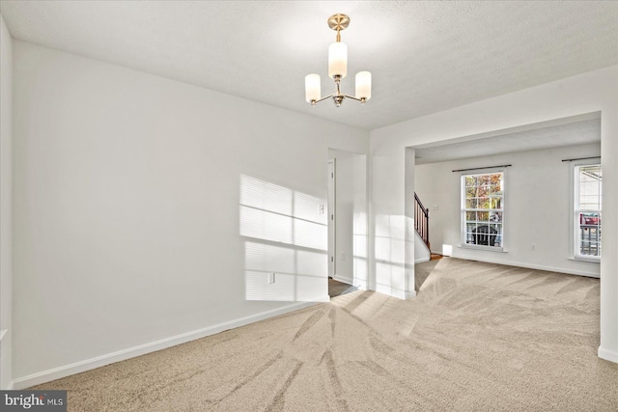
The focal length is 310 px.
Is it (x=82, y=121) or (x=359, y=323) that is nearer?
(x=82, y=121)

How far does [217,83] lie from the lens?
117 inches

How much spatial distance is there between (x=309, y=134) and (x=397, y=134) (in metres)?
1.32

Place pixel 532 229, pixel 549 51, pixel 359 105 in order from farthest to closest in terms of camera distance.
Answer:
pixel 532 229, pixel 359 105, pixel 549 51

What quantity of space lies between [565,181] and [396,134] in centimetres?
389

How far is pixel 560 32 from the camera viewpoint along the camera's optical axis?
210 cm

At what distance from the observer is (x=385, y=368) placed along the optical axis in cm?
248

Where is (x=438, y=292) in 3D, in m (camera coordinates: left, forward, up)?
(-1.95, 4.58, -1.30)

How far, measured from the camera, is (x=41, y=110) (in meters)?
2.27

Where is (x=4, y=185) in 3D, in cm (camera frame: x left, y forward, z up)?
(200, 201, 13)

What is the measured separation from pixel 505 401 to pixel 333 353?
128cm

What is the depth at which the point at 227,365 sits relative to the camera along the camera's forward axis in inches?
99.7

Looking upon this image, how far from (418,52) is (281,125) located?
1777mm

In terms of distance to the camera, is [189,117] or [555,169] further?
[555,169]

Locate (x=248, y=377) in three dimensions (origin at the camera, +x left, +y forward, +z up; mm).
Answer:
(463, 2346, -1318)

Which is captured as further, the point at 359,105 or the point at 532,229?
the point at 532,229

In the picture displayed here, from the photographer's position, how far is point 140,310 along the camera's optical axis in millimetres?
2703

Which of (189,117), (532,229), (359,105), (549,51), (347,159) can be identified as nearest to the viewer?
(549,51)

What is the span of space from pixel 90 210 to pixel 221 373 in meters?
1.67

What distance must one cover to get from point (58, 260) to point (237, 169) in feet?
5.57

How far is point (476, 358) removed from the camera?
8.64 ft

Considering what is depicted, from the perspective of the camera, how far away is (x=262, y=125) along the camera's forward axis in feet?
11.5

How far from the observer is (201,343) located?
293cm
